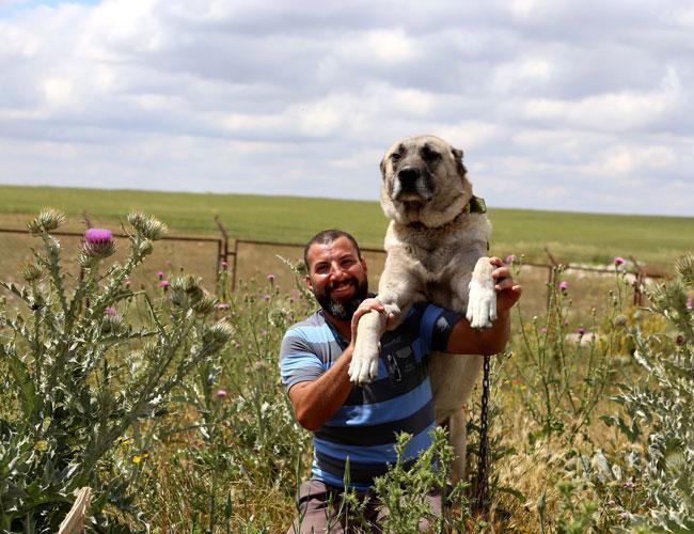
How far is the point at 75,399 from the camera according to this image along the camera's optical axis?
2906 millimetres

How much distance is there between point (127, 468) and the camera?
3533mm

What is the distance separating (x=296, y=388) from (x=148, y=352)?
706mm

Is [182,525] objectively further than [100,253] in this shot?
Yes

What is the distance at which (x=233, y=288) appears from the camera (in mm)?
13281

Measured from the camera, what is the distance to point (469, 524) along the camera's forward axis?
368 cm

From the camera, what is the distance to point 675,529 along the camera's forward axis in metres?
2.45

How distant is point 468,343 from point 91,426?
1.56 m

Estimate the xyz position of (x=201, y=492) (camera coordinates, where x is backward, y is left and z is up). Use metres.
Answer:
(-3.11, 0.51, -0.80)

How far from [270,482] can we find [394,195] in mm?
1583

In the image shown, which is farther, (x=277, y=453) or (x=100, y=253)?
(x=277, y=453)

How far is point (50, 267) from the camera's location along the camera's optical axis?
2920mm

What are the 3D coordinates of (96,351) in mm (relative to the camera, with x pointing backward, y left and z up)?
(-3100, 879, -298)

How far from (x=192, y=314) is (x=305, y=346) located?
40.3 inches

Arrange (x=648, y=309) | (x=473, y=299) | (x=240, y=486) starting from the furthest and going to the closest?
(x=240, y=486) → (x=473, y=299) → (x=648, y=309)

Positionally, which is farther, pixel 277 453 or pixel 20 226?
pixel 20 226

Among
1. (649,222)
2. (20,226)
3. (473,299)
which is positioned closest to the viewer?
(473,299)

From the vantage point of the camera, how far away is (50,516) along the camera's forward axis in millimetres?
2959

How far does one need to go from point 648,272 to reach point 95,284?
9.26 m

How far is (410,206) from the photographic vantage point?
4270 mm

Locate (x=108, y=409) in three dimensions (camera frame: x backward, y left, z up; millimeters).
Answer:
(-2734, 739, -442)

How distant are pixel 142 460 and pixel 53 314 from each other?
1.03 metres

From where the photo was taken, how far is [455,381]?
4.08 m
